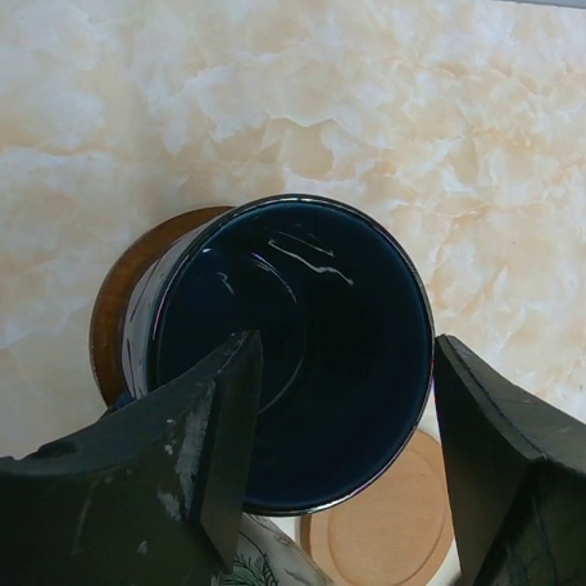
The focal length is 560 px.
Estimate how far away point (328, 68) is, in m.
0.268
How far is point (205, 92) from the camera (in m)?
0.238
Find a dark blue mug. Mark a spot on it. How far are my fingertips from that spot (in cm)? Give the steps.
Where the fingertips would meet: pixel (343, 350), depth ~ 14.9 cm
Dark blue mug: pixel (291, 271), depth ~ 22.9 cm
Ahead = object depth - fingertip depth = 22.9 - 14.9 = 8.0 cm
Right of the fingertips ~ -2.1 cm
Down from the fingertips ~ -2.2 cm
Straight-line distance = sqrt(ahead**2 + right**2 + down**2) = sqrt(8.0**2 + (-2.1)**2 + (-2.2)**2) = 8.6 cm
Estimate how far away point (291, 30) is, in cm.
25.9
